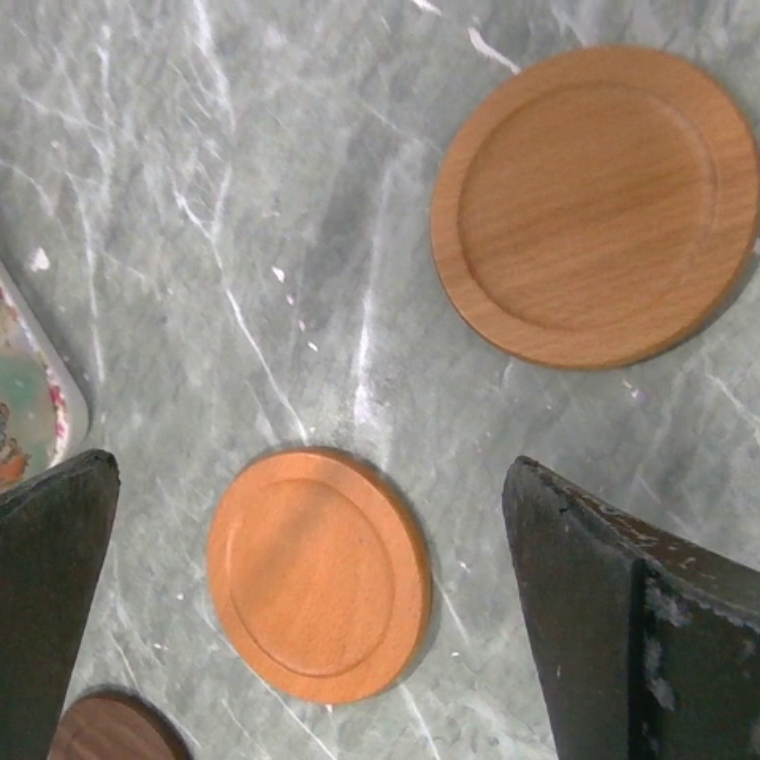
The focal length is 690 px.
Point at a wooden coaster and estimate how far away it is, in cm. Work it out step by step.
Position in the image: (594, 212)
Endpoints: (596, 48), (596, 366)
Span in the image = 366 - 48 = 318 px
Real span ≈ 8.8 cm
Depth = focal length · real span / span in the image = 690 · 8.8 / 318 = 19.1 cm
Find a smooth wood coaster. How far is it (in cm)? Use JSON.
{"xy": [114, 729], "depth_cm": 29.1}
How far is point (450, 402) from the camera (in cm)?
22.0
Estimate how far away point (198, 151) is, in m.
0.269
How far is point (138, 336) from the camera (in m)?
0.288
